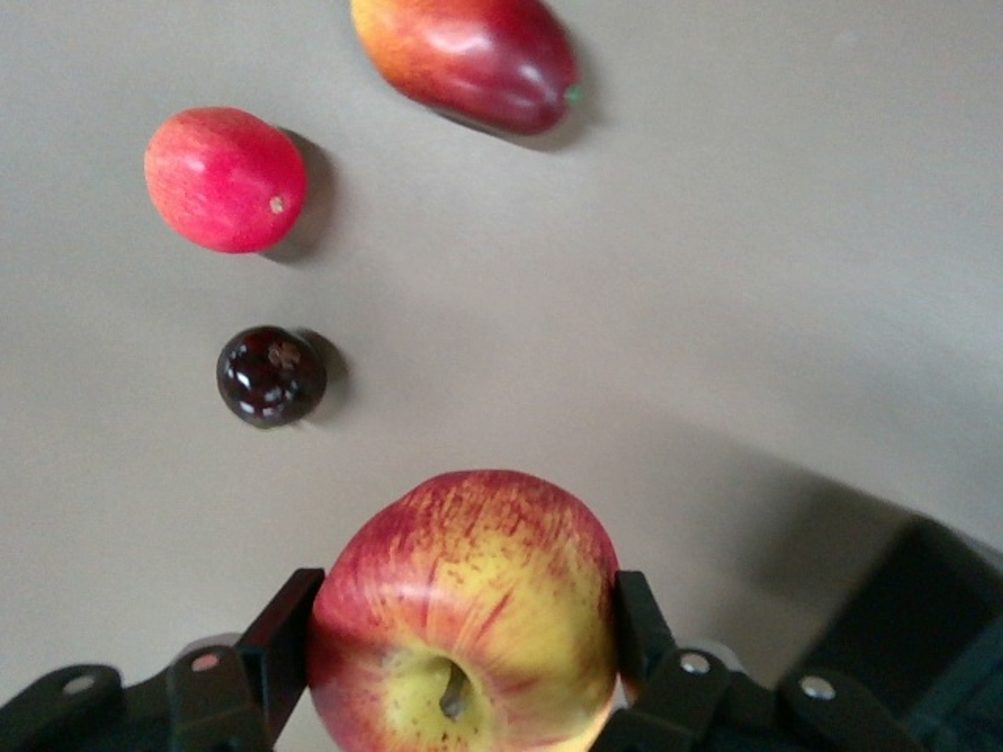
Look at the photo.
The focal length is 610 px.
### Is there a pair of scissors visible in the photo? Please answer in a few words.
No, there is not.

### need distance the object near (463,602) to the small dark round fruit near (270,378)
Approximately 25.2 cm

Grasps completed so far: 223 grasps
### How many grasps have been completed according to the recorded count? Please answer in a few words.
223 grasps

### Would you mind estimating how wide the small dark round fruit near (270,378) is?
Approximately 5.7 cm

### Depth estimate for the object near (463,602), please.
Approximately 12.3 cm

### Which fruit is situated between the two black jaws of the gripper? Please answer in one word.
Apple

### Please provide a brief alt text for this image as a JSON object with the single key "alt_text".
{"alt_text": "A black gripper and several fruit-like objects on a plain greyish surface."}

